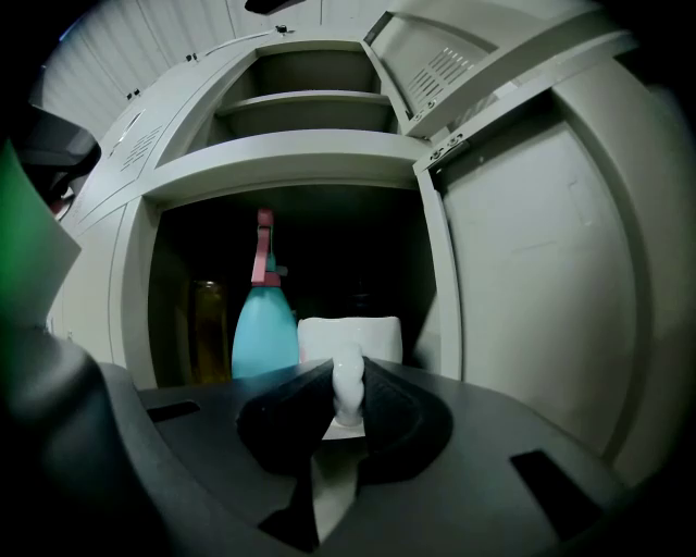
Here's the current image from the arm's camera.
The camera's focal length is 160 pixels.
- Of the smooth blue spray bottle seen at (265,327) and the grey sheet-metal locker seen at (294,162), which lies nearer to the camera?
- The grey sheet-metal locker is nearer the lens.
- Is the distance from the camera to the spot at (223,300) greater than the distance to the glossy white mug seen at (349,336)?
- yep
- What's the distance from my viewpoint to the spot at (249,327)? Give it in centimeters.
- Roughly 13.2 centimeters from the viewpoint.
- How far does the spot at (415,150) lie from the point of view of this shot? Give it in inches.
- About 4.0 inches from the camera.
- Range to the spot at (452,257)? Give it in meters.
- The camera is 0.086 meters from the spot at (452,257).
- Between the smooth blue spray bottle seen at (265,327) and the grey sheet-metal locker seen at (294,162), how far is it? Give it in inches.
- Straight line: 5.4 inches.
